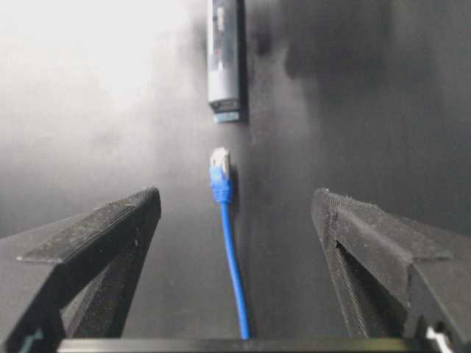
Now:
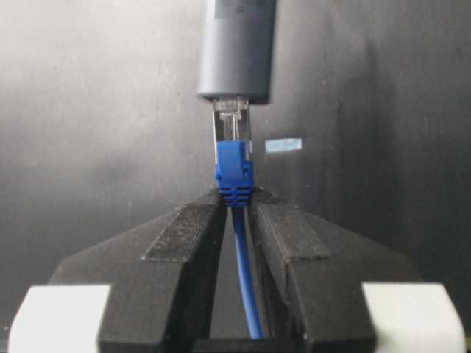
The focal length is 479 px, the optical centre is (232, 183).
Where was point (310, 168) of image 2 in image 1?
[243, 130]
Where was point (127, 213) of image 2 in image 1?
[116, 164]
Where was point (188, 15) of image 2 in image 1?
[159, 27]
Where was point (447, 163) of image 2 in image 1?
[334, 124]
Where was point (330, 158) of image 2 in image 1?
[256, 123]
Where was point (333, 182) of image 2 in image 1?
[258, 139]
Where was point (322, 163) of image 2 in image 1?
[251, 127]
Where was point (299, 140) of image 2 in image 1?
[236, 111]
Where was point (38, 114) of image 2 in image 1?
[51, 98]
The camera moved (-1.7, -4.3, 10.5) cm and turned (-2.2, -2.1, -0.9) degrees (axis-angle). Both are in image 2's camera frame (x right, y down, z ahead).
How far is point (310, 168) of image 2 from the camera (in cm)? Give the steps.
In image 1: (243, 130)
Lens distortion: small
Without the rotation = (243, 130) rotated by (2.2, 2.1, 0.9) degrees = (262, 112)
Disparity in y = 112 - 168 = -56 px
Pixels from centre = 112 - 183 = -71 px
Depth = (focal length * move down - pixels from centre * move ahead) / disparity = (479 * (-4.3) - (-71) * 10.5) / (-56) = (-2059.7 - (-745.5)) / (-56) = -1314.2 / (-56) = 23.5 cm
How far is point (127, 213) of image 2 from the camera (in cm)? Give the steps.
In image 1: (116, 164)
Lens distortion: small
Without the rotation = (116, 164) rotated by (2.2, 2.1, 0.9) degrees = (135, 144)
Disparity in y = 144 - 213 = -69 px
Pixels from centre = 144 - 183 = -39 px
Depth = (focal length * move down - pixels from centre * move ahead) / disparity = (479 * (-4.3) - (-39) * 10.5) / (-69) = (-2059.7 - (-409.5)) / (-69) = -1650.2 / (-69) = 23.9 cm
